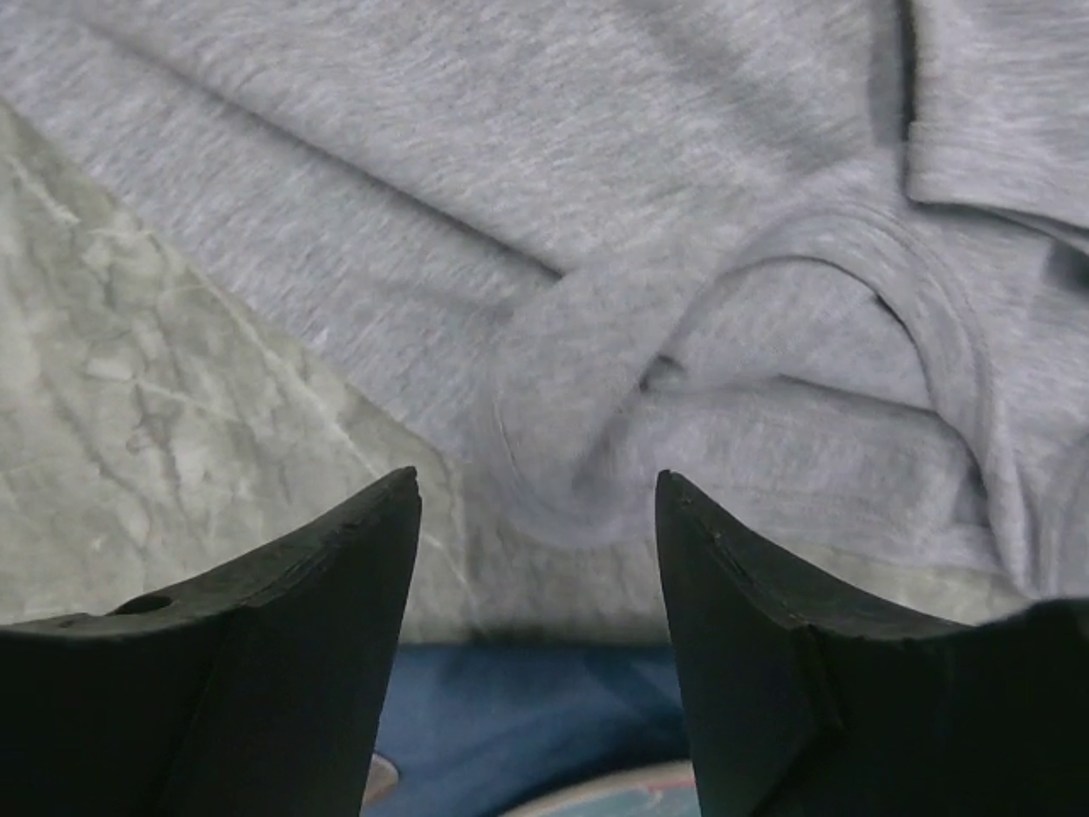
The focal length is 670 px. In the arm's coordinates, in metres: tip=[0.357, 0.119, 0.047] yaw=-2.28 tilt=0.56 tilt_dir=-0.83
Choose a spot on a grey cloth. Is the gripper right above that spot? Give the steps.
Grey cloth: pixel (754, 247)
Where the gripper would land: (531, 459)
Gap right in the picture ≈ 0.053 m
Gap up in the picture ≈ 0.050 m
Picture right, in the arm's axes = (cos(yaw), sin(yaw)) = (cos(-2.28), sin(-2.28)) = (-0.651, -0.759)
Picture up, in the arm's axes = (-sin(yaw), cos(yaw)) = (0.759, -0.651)
Move = gap right × picture right + gap up × picture up = 0.053 × (-0.651, -0.759) + 0.050 × (0.759, -0.651) = (0.003, -0.073) m
Goal = tip + move = (0.357, 0.119) + (0.003, -0.073) = (0.360, 0.046) m
Length of the move = √(0.003² + (-0.073)²) = 0.073 m
Lined up (within 0.02 m)? 0.073 ≥ 0.02, so no
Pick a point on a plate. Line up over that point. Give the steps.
Plate: pixel (659, 790)
Where the gripper would land: (531, 459)
Gap right in the picture ≈ 0.035 m
Gap up in the picture ≈ -0.103 m
Picture right, in the arm's axes = (cos(yaw), sin(yaw)) = (cos(-2.28), sin(-2.28)) = (-0.651, -0.759)
Picture up, in the arm's axes = (-sin(yaw), cos(yaw)) = (0.759, -0.651)
Move = gap right × picture right + gap up × picture up = 0.035 × (-0.651, -0.759) + (-0.103) × (0.759, -0.651) = (-0.101, 0.040) m
Goal = tip + move = (0.357, 0.119) + (-0.101, 0.040) = (0.256, 0.159) m
Length of the move = √((-0.101)² + 0.040²) = 0.109 m
Already lined up (within 0.02 m)? 0.109 ≥ 0.02, so no
